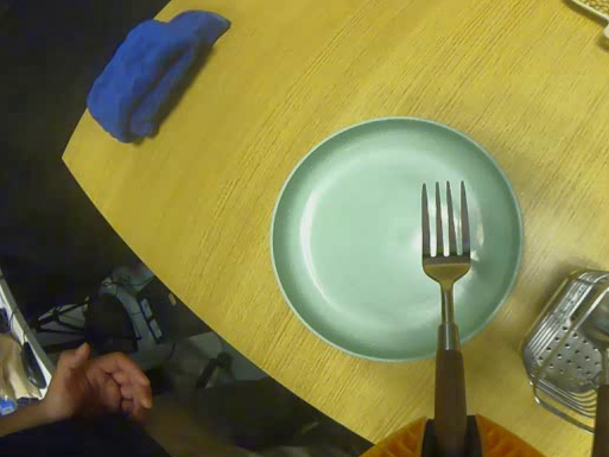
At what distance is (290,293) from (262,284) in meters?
0.055

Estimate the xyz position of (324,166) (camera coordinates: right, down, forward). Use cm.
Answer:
(1.5, -6.1, 33.7)

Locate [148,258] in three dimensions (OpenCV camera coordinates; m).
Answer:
(-0.203, 0.035, 0.469)

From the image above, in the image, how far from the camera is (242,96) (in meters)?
0.421

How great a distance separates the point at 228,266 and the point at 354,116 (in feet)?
0.683

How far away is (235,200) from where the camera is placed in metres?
0.405

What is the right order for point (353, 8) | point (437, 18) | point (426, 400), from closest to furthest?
point (426, 400), point (437, 18), point (353, 8)

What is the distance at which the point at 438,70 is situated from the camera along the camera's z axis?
31.8 cm

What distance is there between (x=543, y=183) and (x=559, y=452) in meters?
0.281

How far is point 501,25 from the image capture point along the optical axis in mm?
294

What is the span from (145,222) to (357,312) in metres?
0.316

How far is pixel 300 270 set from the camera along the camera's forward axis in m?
0.344

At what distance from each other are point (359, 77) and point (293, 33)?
0.125 meters

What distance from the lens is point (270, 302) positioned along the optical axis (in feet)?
1.224

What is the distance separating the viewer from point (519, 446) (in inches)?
3.52

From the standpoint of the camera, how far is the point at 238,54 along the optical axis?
439mm

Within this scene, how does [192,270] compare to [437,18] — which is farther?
[192,270]

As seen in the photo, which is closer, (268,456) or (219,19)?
(268,456)

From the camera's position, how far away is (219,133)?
1.409 ft

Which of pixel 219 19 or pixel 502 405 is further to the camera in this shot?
pixel 219 19

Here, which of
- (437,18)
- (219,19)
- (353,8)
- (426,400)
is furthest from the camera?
(219,19)

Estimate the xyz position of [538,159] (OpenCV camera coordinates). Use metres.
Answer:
(0.183, -0.070, 0.270)

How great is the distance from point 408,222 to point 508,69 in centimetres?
18.5
